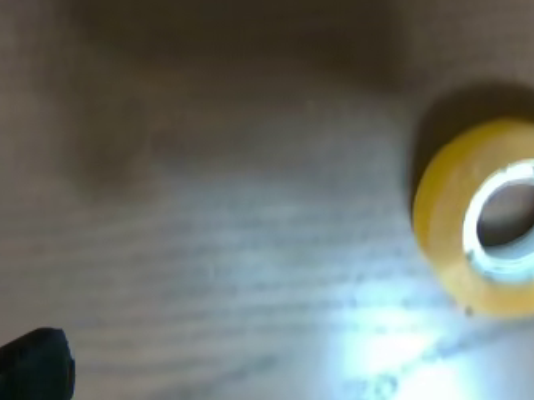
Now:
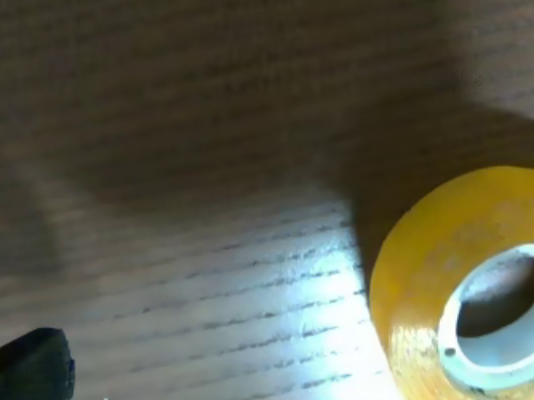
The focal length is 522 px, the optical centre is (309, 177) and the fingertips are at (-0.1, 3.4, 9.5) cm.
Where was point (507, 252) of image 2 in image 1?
[515, 167]
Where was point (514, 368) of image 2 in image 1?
[518, 261]
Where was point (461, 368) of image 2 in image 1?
[478, 254]
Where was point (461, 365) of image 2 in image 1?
[478, 252]
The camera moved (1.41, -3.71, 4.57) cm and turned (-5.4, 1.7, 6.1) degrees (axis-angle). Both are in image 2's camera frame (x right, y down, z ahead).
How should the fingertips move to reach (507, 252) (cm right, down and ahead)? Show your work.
In image 1: (515, 167)
Lens distortion: small
With the camera's turn undone = (515, 167) rotated by (5.4, -1.7, -6.1) degrees = (494, 97)
Shift in y = 97 - 252 = -155 px
Pixels from centre = 97 - 177 = -80 px
Depth = (focal length × move down - pixels from centre × move ahead) / shift = (522 × (-3.71) - (-80) × 4.57) / (-155) = (-1936.62 - (-365.6)) / (-155) = -1571.02 / (-155) = 10.1 cm
Right of the camera = (x - centre x) × depth / focal length = (507 - 309) × 10.1 / 522 = 3.8 cm
Down from the camera = (y - centre y) × depth / focal length = (252 - 177) × 10.1 / 522 = 1.5 cm
From the fingertips = (right, down, depth) - fingertips = (3.8, 1.5, 10.1) - (-0.1, 3.4, 9.5) = (3.9, -1.9, 0.6) cm
Would the fingertips close on that exact spot? maybe
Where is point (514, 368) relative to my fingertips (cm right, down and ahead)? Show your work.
In image 1: (518, 261)
Lens distortion: small
With the camera's turn undone = (518, 261) rotated by (5.4, -1.7, -6.1) degrees = (504, 189)
Shift in y = 189 - 368 = -179 px
Pixels from centre = 189 - 177 = 12 px
Depth = (focal length × move down - pixels from centre × move ahead) / shift = (522 × (-3.71) - 12 × 4.57) / (-179) = (-1936.62 - 54.84) / (-179) = -1991.46 / (-179) = 11.1 cm
Right of the camera = (x - centre x) × depth / focal length = (514 - 309) × 11.1 / 522 = 4.4 cm
Down from the camera = (y - centre y) × depth / focal length = (368 - 177) × 11.1 / 522 = 4.1 cm
From the fingertips = (right, down, depth) - fingertips = (4.4, 4.1, 11.1) - (-0.1, 3.4, 9.5) = (4.5, 0.7, 1.6) cm
Would the fingertips close on that exact spot? maybe
